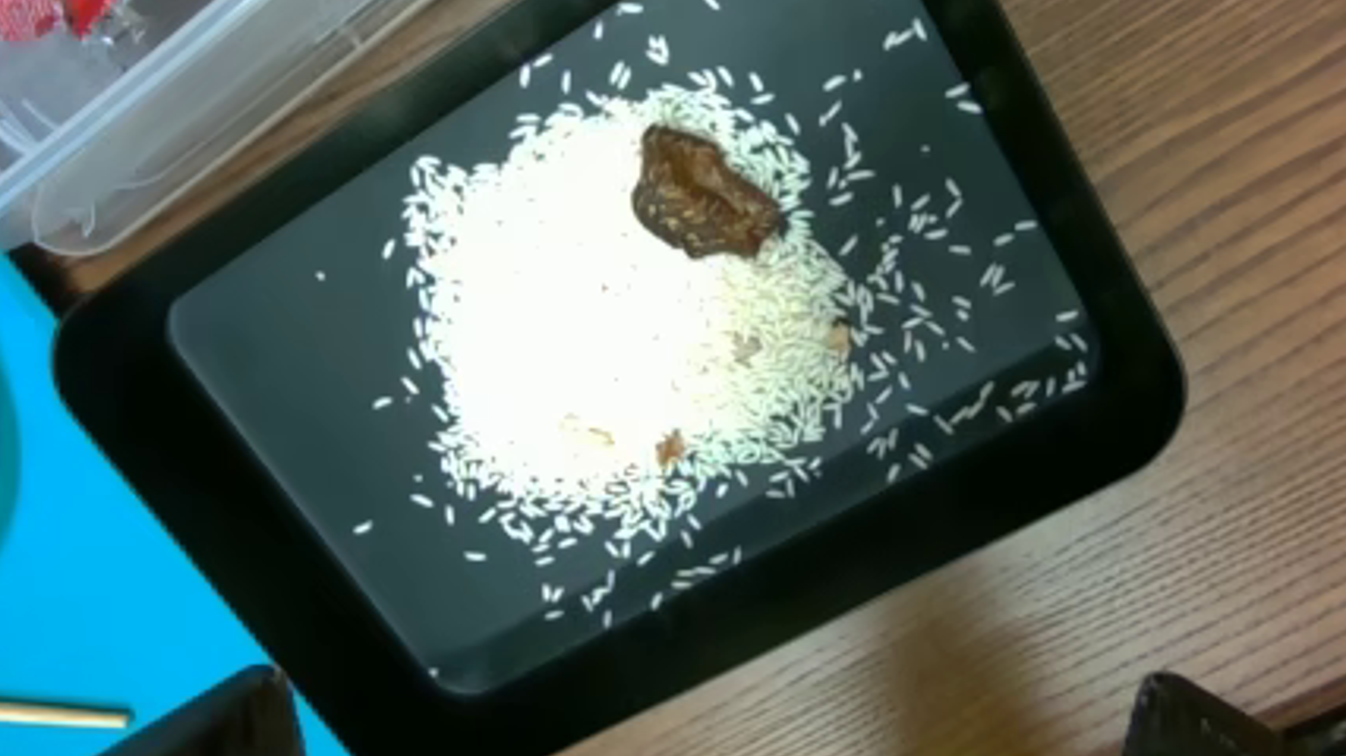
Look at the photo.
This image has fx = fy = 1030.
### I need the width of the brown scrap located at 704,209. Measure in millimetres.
27

